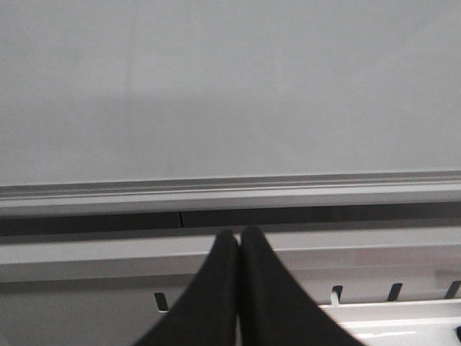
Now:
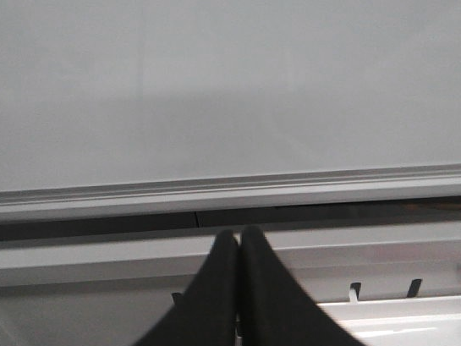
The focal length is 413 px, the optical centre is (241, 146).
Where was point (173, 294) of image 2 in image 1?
[156, 294]
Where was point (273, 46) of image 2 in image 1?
[263, 50]
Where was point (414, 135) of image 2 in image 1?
[399, 142]
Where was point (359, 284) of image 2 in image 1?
[340, 287]
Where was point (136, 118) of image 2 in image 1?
[125, 117]
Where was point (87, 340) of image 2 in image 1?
[67, 339]
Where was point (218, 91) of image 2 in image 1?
[208, 93]
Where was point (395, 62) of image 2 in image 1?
[382, 69]
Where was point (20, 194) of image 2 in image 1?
[4, 190]
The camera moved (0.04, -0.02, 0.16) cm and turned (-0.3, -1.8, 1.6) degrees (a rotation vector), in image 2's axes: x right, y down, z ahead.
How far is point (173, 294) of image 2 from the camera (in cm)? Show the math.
Same point in image 1: (156, 294)
Lens distortion: small
Corrected for the turn = (156, 294) rotated by (0.3, 1.8, -1.6) degrees = (174, 293)
Parallax in x = 174 - 173 = 1 px, too small to triangulate
Depth by eye ≈ 27.8 cm
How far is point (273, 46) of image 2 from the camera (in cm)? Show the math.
Same point in image 1: (263, 50)
Lens distortion: small
Corrected for the turn = (263, 50) rotated by (0.3, 1.8, -1.6) degrees = (273, 47)
Parallax in y = 47 - 46 = 1 px, too small to triangulate
Depth by eye ≈ 17.5 cm
